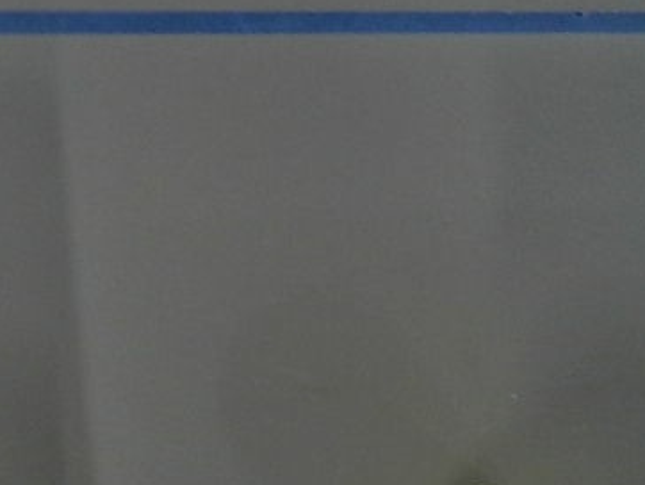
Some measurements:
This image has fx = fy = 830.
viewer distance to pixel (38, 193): 32 centimeters
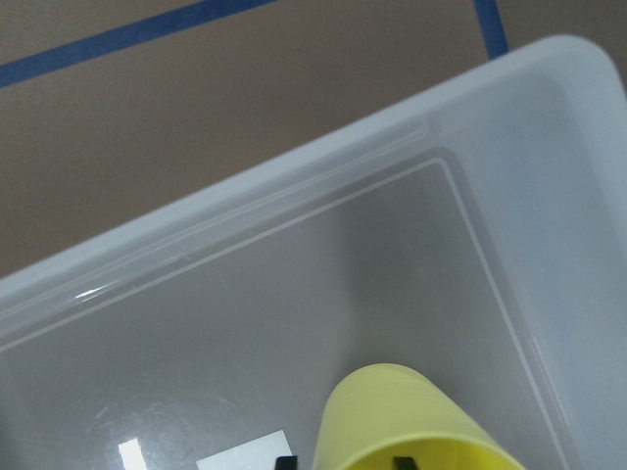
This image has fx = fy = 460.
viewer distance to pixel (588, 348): 22 centimeters
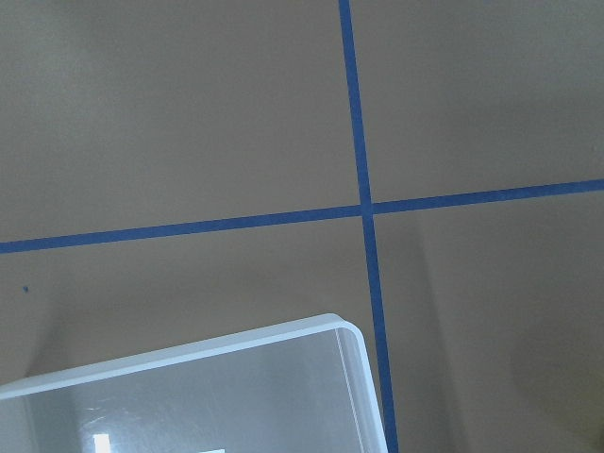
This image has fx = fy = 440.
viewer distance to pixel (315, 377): 39 centimeters
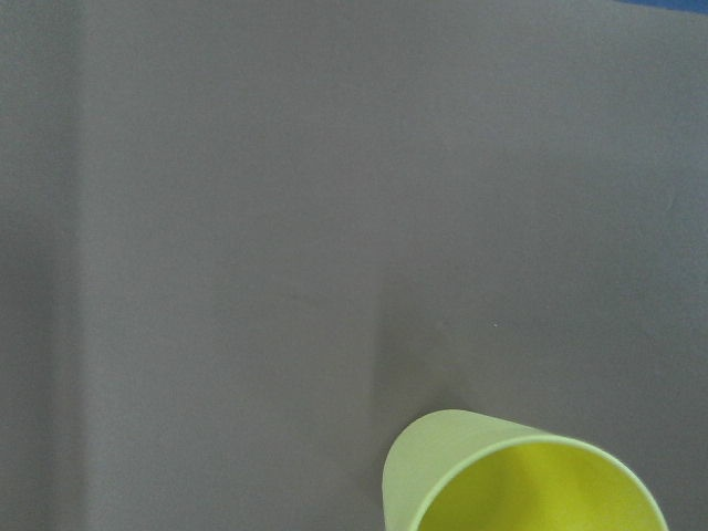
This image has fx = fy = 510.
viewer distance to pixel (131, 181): 21 centimeters
